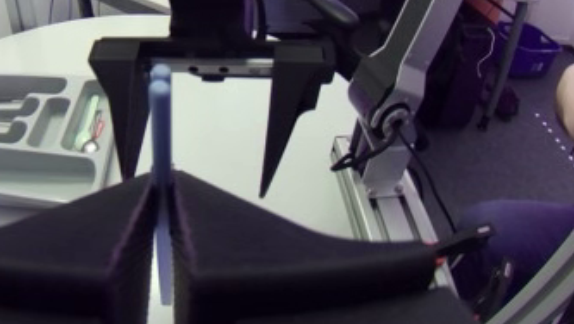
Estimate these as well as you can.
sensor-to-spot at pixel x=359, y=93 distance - 42.8 centimeters.
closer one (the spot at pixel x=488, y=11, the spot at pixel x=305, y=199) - The spot at pixel x=305, y=199.
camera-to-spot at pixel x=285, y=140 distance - 22.5 centimeters.
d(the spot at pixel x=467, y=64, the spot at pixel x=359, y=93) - 136.2 centimeters.
